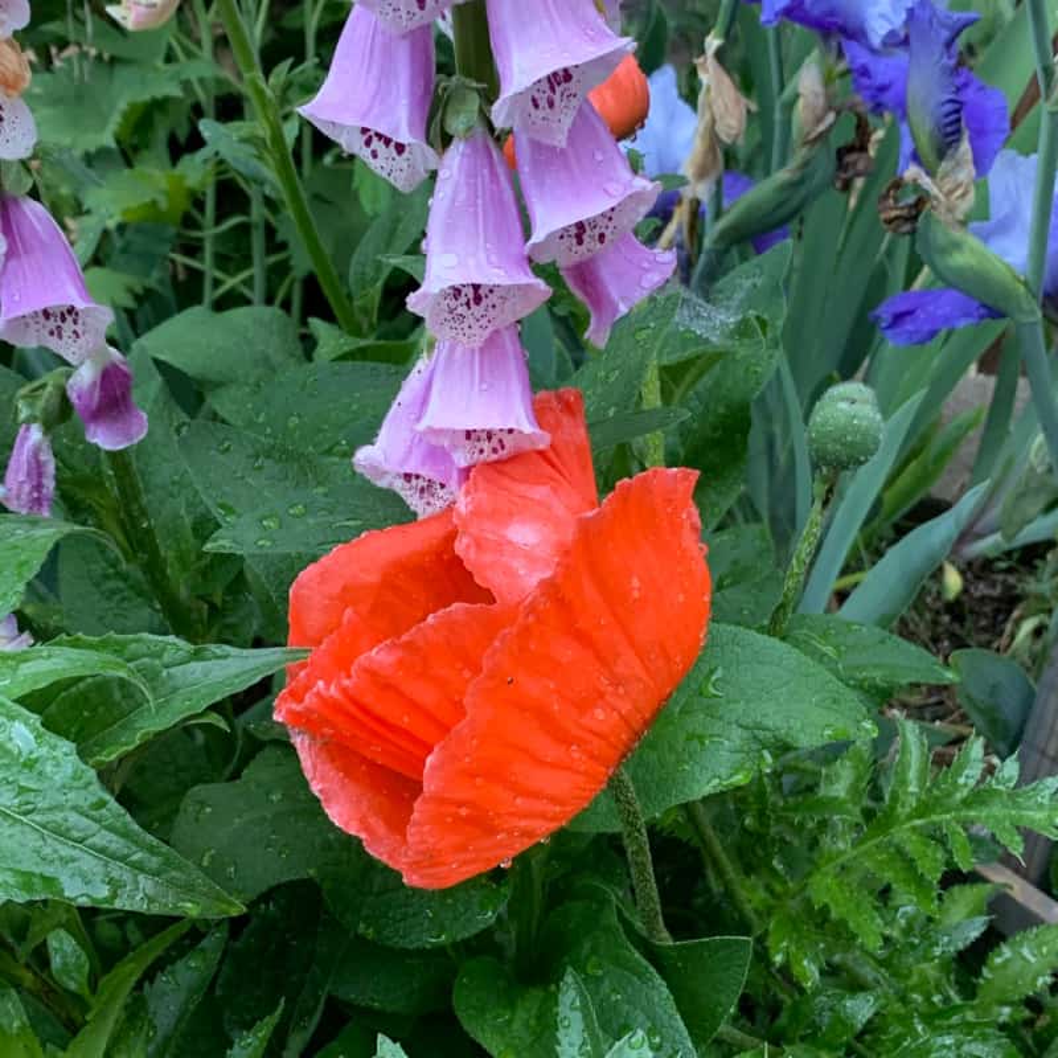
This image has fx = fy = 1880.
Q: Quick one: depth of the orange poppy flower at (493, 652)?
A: 37.5 centimeters
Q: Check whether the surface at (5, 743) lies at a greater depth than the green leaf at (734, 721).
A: no
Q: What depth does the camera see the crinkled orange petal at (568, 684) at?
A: 39.0 centimeters
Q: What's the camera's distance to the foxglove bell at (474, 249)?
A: 43.8 centimeters
